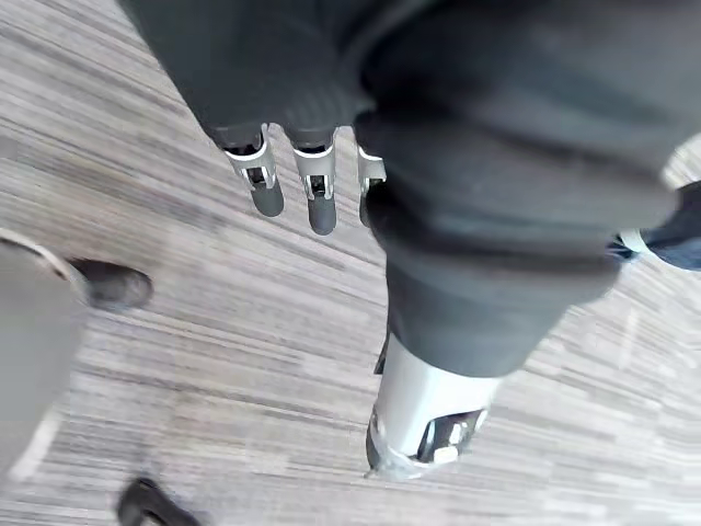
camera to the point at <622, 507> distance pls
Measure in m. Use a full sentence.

The distance from the camera to the point at <622, 507> is 1.024m.

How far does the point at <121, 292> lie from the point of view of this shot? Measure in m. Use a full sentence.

The depth of the point at <121, 292> is 0.471m.

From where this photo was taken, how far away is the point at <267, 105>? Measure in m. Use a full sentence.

From the viewpoint of this photo, the point at <267, 105> is 0.077m away.

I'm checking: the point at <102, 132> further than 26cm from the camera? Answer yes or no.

Yes.

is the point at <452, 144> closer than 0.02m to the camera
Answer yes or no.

No.

